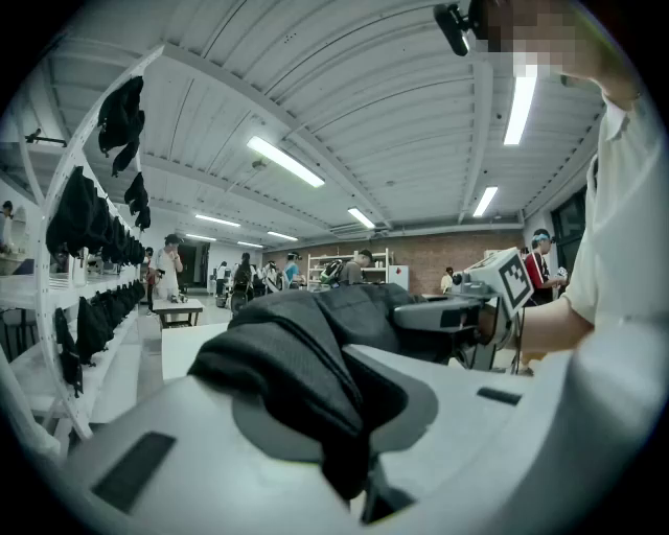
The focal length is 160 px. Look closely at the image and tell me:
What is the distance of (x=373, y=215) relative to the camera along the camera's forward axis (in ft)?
13.30

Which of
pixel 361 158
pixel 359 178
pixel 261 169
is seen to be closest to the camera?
pixel 261 169

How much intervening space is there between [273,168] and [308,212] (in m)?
1.87

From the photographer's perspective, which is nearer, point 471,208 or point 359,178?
point 359,178

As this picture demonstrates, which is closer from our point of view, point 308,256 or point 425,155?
point 425,155

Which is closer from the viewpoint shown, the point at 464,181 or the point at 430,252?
the point at 464,181

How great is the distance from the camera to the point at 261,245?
17.202ft

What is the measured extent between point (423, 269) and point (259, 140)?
465.6cm

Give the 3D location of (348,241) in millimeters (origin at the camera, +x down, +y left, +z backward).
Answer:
(-858, -476, -5100)

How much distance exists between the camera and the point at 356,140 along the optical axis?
171.0 cm

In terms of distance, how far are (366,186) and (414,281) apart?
3.00 metres

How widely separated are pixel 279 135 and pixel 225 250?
192.24 inches

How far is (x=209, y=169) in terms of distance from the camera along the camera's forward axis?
2058 mm

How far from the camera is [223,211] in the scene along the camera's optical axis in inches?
148.87

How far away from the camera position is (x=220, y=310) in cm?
373.6

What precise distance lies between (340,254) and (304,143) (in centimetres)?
379.3

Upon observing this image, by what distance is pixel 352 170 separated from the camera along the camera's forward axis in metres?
2.36

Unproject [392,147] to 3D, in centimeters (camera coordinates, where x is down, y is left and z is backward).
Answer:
(-164.8, -79.9, -177.9)

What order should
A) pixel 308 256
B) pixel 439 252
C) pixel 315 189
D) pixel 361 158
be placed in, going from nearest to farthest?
pixel 361 158, pixel 315 189, pixel 439 252, pixel 308 256

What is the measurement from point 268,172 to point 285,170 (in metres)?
0.33

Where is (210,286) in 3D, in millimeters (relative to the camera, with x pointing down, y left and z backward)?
(690, 4510, -4893)

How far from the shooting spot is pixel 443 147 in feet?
5.19

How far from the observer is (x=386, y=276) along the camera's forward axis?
416.7 cm
